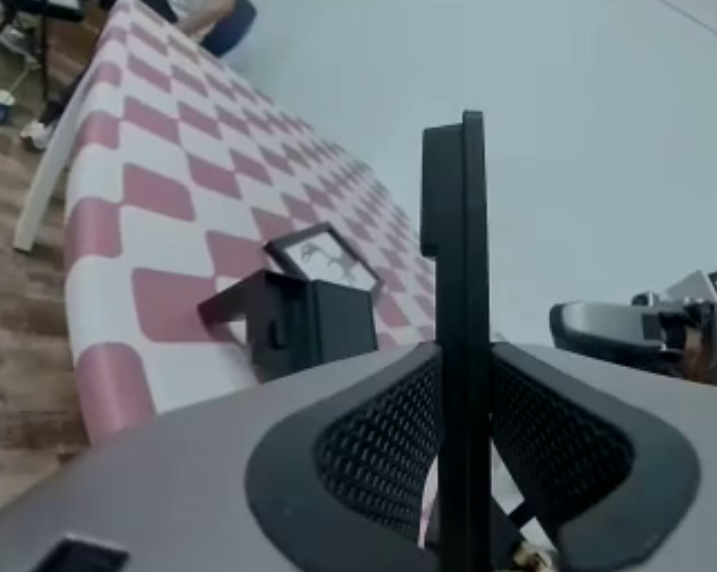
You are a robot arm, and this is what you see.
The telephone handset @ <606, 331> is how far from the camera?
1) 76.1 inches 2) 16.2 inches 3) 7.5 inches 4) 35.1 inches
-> 3)
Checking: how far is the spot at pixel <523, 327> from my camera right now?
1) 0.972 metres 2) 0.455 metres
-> 1)
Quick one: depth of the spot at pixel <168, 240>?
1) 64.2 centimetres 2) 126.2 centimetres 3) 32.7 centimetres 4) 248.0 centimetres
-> 3)
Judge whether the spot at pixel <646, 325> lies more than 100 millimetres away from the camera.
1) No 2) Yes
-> 2)
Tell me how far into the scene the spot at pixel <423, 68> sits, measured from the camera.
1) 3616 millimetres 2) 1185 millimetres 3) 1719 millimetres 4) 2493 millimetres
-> 2)
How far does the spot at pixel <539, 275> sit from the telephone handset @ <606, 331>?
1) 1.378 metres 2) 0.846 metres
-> 2)
